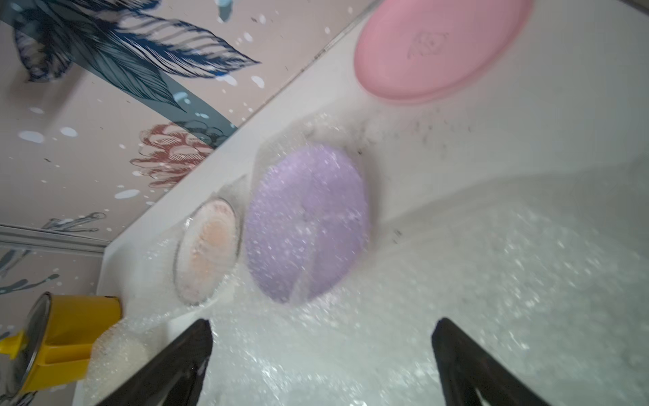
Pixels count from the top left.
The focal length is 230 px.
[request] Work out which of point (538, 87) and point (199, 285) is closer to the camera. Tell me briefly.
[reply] Point (538, 87), I think.
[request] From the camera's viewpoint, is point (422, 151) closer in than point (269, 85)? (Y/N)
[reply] Y
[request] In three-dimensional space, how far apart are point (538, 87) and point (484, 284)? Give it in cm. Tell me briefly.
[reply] Straight line: 18.8 centimetres.
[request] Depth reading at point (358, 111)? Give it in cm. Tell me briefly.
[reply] About 33.7 centimetres from the camera.
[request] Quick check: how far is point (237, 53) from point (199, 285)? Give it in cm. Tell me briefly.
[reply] Somewhere around 39.9 centimetres.
